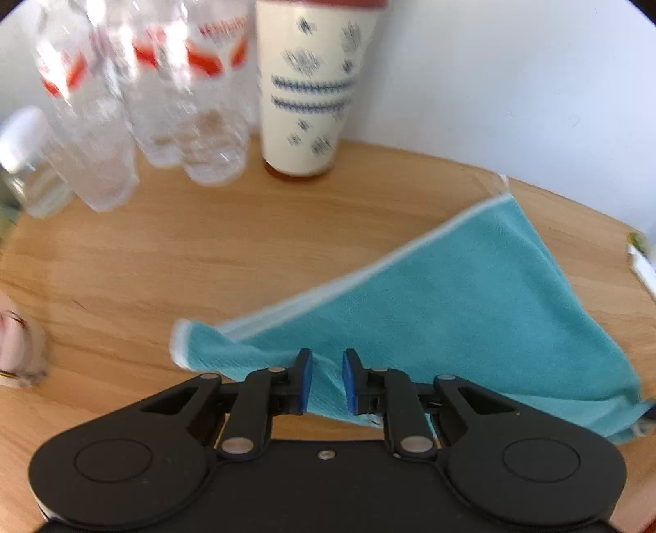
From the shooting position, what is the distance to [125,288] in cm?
20.1

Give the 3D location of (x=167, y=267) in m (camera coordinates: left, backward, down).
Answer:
(0.127, -0.214, -0.006)

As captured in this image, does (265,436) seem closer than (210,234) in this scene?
Yes

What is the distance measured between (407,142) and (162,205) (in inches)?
10.20

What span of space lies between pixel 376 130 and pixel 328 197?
103 mm

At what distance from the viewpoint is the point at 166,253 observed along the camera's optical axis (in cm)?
21.9

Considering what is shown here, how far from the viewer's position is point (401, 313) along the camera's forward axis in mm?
218

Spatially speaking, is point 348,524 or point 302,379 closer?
point 348,524

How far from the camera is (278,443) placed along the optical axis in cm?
5.8

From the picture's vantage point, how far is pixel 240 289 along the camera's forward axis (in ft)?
0.707

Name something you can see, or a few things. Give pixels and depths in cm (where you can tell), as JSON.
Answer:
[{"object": "cream patterned cup", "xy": [308, 90]}, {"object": "glass jar", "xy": [29, 163]}, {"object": "teal towel", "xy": [451, 303], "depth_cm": 22.7}, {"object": "round wooden table", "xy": [204, 254], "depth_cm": 22.4}]

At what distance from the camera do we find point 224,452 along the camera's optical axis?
0.053 m

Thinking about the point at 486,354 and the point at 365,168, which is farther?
the point at 365,168

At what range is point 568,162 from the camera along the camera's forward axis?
11.20 inches

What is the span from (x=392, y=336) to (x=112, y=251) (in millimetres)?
240

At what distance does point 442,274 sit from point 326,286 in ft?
0.316

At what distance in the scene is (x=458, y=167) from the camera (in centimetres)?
31.6

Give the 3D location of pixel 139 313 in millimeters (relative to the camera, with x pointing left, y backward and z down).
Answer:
(141, -194, 28)
